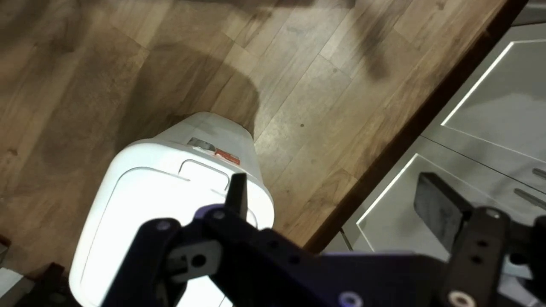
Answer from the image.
Query: Now find how far the spot at (x=138, y=72) is from the spot at (x=340, y=104).
(a) 1.533 m (b) 3.347 m (c) 0.703 m (d) 0.322 m
Result: (c)
Query: depth of the spot at (x=400, y=224)
(a) 1.585 m (b) 0.874 m
Result: (b)
Query: what is distance of the spot at (x=340, y=104) to the camera
(a) 1.122 m (b) 0.514 m
Result: (a)
Query: If you measured straight from the spot at (x=440, y=180) to the spot at (x=349, y=24) with a ruler, what would you get?
(a) 7.894 m (b) 1.019 m (c) 3.989 m (d) 2.016 m
Result: (b)
Query: What is the depth value of the spot at (x=138, y=72)?
(a) 1.053 m (b) 1.885 m
Result: (a)
Query: How far into the scene is the spot at (x=349, y=24), counting from the camera?
(a) 1.829 m (b) 1.046 m (c) 0.598 m
Result: (b)
Query: Is the gap between the camera and the spot at (x=32, y=63) smaller than 3 m?
(a) Yes (b) No
Result: (a)
